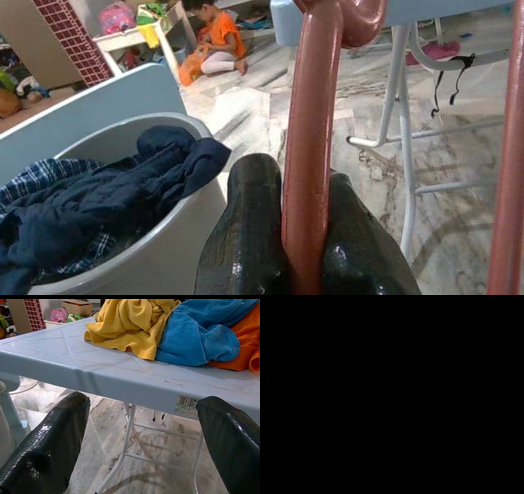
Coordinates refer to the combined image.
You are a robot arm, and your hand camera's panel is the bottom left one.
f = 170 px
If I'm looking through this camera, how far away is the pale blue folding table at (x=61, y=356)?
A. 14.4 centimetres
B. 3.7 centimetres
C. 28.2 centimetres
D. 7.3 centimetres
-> C.
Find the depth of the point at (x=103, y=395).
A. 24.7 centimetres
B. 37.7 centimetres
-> A.
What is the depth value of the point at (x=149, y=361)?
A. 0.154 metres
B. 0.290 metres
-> B.
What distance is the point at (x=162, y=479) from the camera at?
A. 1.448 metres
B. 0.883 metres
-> B.
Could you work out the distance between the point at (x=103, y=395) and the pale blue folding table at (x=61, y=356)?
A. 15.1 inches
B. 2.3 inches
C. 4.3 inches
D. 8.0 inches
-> C.
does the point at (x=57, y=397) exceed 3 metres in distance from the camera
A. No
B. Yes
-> A.
